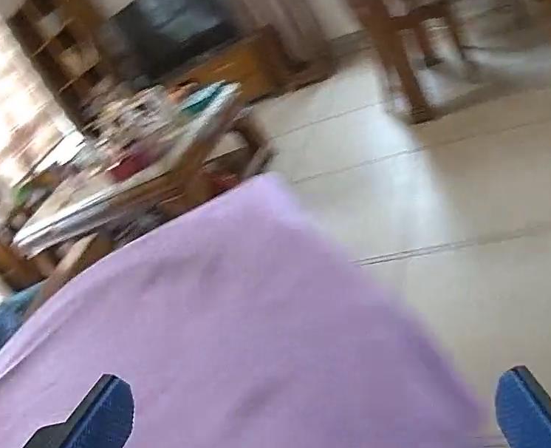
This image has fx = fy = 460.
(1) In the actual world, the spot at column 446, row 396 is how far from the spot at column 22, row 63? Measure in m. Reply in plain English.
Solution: Somewhere around 4.81 m.
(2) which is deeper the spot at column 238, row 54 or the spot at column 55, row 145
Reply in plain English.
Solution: The spot at column 55, row 145.
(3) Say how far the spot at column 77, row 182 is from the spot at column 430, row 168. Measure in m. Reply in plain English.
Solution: Just about 1.89 m.
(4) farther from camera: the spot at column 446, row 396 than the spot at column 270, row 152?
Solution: No.
